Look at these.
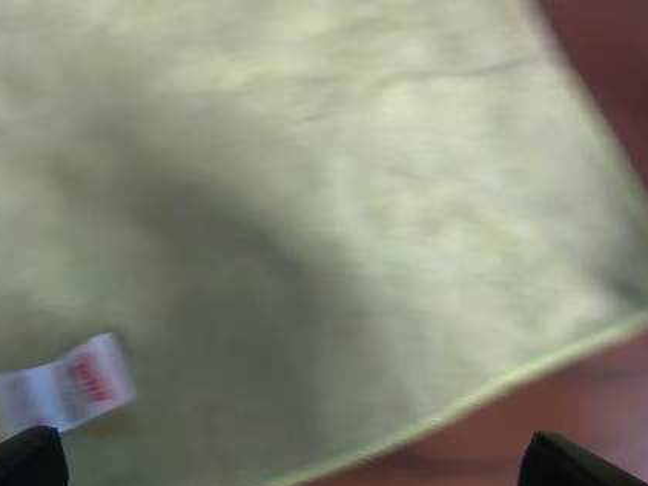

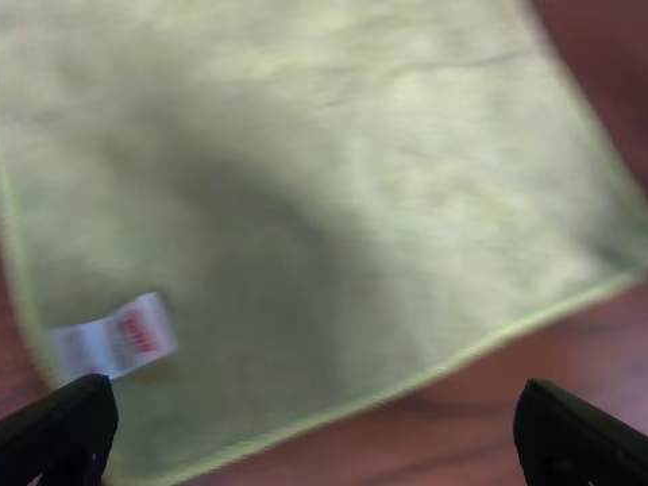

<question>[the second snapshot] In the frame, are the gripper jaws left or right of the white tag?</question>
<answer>right</answer>
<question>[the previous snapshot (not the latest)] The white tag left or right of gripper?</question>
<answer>left</answer>
